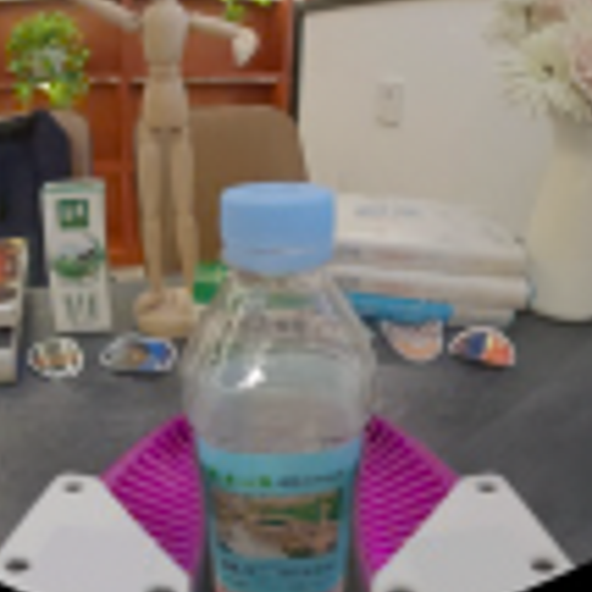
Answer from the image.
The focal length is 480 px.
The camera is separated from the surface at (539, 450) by 29.2 cm.
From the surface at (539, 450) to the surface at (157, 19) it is 41.9 cm.
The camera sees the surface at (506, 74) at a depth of 37.8 cm.
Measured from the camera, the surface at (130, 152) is 217.1 cm away.
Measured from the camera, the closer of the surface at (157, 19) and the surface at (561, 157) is the surface at (157, 19).
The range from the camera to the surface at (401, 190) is 96.0 cm.
